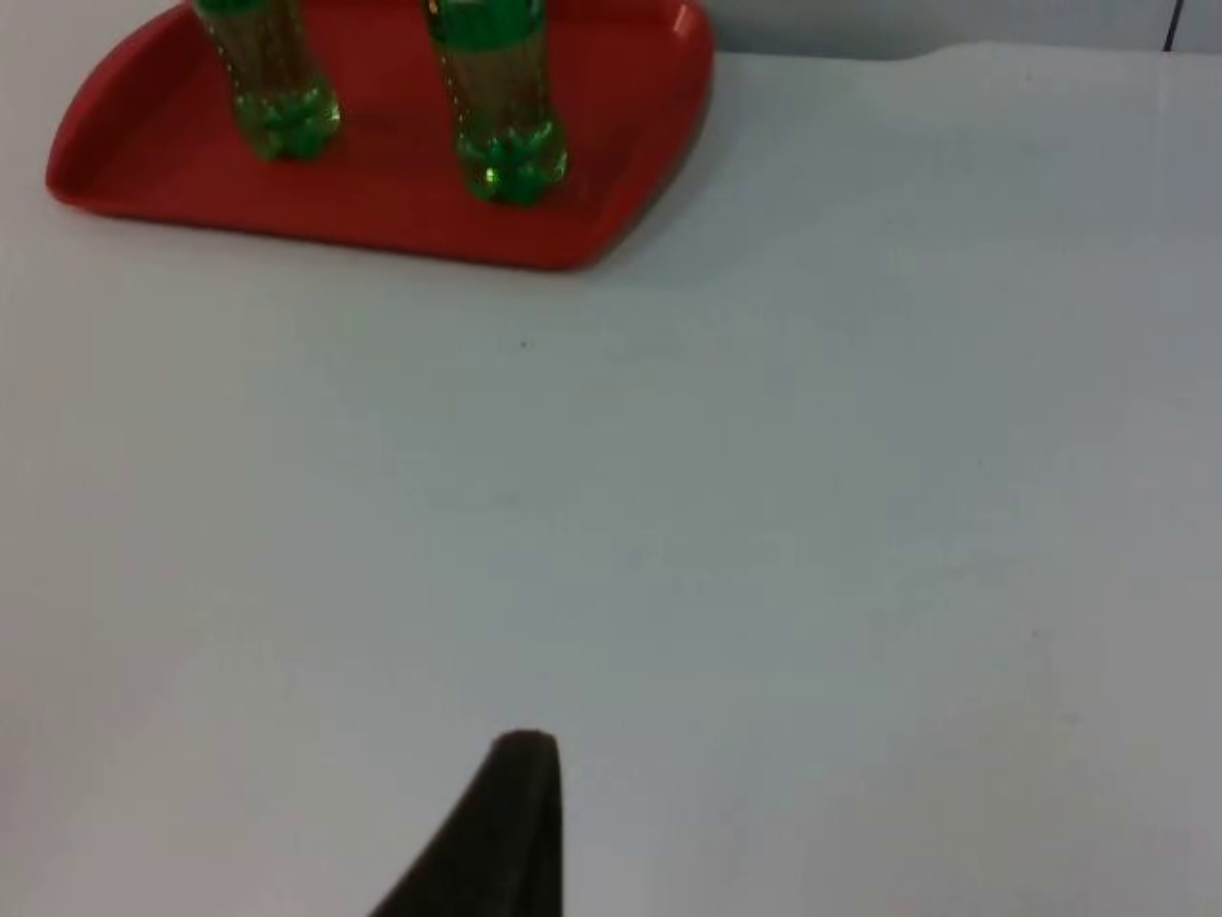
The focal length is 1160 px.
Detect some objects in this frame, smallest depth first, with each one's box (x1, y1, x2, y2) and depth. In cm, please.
1. green plastic bottle: [424, 0, 569, 204], 62.5 cm
2. green plastic bottle: [195, 0, 342, 159], 67.5 cm
3. red tray: [46, 0, 712, 269], 73.2 cm

